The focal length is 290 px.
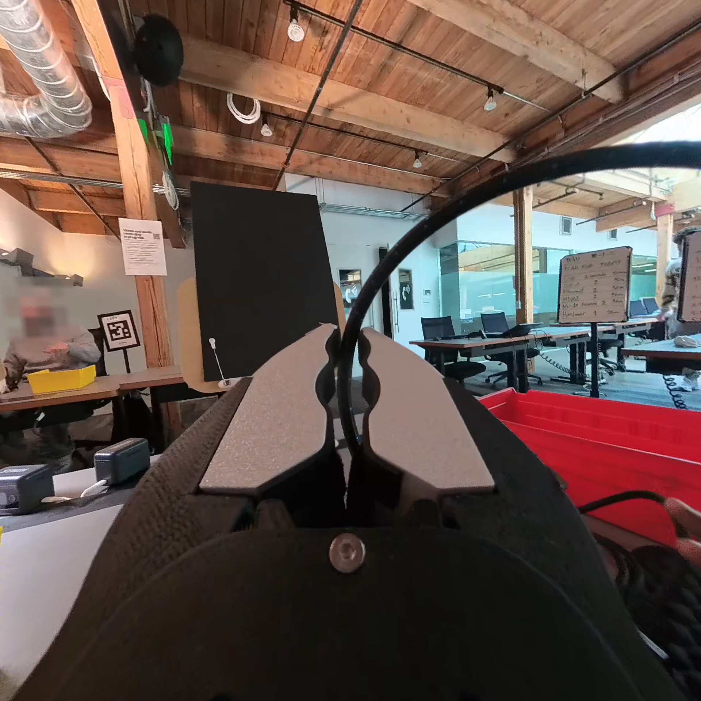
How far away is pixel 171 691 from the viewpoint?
0.120 feet

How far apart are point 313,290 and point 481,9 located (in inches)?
122.16

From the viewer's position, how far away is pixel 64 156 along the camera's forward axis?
3.517 m

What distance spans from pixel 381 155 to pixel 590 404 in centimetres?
494.4

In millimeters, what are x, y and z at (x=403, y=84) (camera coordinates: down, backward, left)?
(-2818, -3121, -560)

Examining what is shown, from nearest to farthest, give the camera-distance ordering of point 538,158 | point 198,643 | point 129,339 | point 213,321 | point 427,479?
1. point 198,643
2. point 427,479
3. point 213,321
4. point 129,339
5. point 538,158

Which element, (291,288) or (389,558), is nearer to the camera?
(389,558)

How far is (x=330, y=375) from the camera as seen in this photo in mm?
105

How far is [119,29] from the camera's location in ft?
5.428

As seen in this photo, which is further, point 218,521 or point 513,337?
point 513,337

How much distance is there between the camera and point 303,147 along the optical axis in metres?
4.084

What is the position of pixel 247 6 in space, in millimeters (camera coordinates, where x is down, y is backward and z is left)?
(-2654, -2271, 796)

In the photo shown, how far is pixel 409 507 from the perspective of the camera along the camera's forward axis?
69mm

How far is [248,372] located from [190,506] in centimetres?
54.4

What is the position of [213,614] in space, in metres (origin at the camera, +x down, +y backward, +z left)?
(0.038, -0.043, 0.020)

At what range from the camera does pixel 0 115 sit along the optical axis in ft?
7.181

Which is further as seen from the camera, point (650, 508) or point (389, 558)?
point (650, 508)

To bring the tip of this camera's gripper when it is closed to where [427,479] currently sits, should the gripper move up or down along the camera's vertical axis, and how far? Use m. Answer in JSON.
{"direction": "down", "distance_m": 0.038}

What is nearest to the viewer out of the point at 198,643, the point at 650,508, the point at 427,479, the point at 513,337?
the point at 198,643

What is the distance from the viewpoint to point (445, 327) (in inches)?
136.95

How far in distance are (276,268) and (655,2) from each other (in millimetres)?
4195

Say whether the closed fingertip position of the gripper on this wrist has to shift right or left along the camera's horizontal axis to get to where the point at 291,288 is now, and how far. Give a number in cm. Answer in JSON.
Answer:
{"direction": "left", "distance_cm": 12.9}

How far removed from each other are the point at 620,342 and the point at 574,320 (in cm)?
370.7

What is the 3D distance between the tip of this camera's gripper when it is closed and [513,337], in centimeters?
298.2

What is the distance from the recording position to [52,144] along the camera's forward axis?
335.2cm

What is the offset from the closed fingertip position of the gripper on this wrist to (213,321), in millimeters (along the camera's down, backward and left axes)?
(-48, -434, 268)

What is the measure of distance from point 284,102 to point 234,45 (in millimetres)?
543
